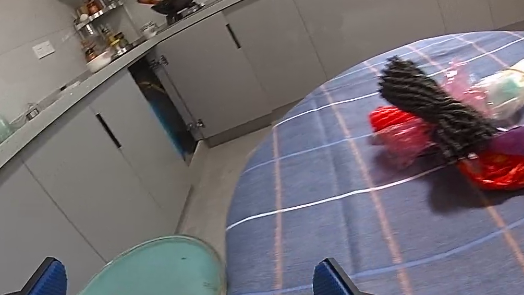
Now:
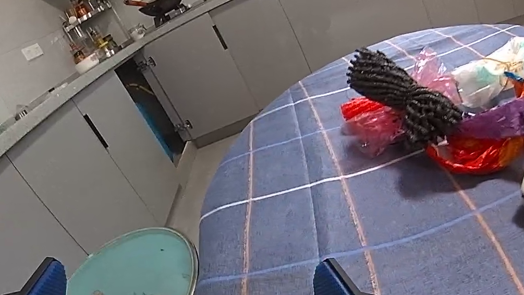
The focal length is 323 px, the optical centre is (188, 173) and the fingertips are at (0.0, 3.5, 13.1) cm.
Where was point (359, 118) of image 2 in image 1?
[390, 129]
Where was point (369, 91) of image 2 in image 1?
[401, 102]
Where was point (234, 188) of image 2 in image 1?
[261, 197]
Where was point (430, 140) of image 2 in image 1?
[462, 156]
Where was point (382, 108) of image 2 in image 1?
[411, 119]
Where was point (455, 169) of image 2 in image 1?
[485, 185]
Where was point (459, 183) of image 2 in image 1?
[488, 198]
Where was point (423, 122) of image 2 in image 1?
[457, 138]
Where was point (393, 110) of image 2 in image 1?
[424, 122]
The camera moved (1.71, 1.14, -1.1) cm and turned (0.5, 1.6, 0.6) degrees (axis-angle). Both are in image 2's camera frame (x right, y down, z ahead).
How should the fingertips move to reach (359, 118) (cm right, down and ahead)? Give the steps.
Same point in image 1: (390, 129)
Lens distortion: too large to triangulate
Estimated depth: about 25.9 cm
Right of the camera: about 15.4 cm
Down from the camera: about -5.0 cm
From the fingertips = (right, down, depth) - fingertips = (15.4, -5.0, 25.9) - (0.0, 3.5, 13.1) = (15.4, -8.5, 12.8) cm
Between the fingers? no
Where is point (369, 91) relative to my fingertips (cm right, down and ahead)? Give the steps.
Same point in image 1: (401, 102)
Lens distortion: too large to triangulate
Estimated depth: about 24.6 cm
Right of the camera: about 16.0 cm
Down from the camera: about -7.2 cm
From the fingertips = (right, down, depth) - fingertips = (16.0, -7.2, 24.6) - (0.0, 3.5, 13.1) = (16.0, -10.7, 11.5) cm
Between the fingers? no
